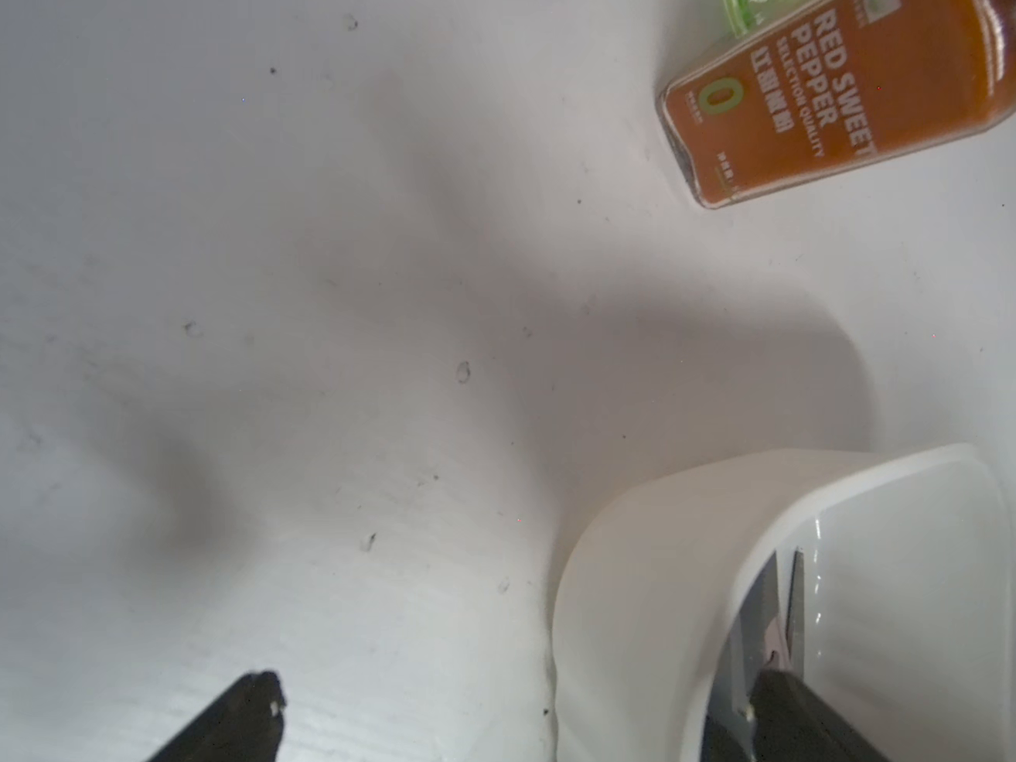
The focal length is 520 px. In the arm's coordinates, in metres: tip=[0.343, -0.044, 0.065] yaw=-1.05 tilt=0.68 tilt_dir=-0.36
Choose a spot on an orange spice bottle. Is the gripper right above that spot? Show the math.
Orange spice bottle: at (937, 35)
Going straight down, the gripper lands at: (414, 589)
Offset right in the image ≈ 0.090 m
Offset up in the image ≈ 0.123 m
Image right, in the arm's axes = (cos(yaw), sin(yaw)) = (cos(-1.05), sin(-1.05)) = (0.498, -0.867)
Image up, in the arm's axes = (-sin(yaw), cos(yaw)) = (0.867, 0.498)
Move = offset right · image right + offset up · image up = 0.090 · (0.498, -0.867) + 0.123 · (0.867, 0.498) = (0.151, -0.017) m
Goal = tip + move = (0.343, -0.044) + (0.151, -0.017) = (0.494, -0.061) m
Distance to move = √(0.151² + (-0.017)²) = 0.152 m
Lined up (within 0.02 m)? 0.152 ≥ 0.02, so no
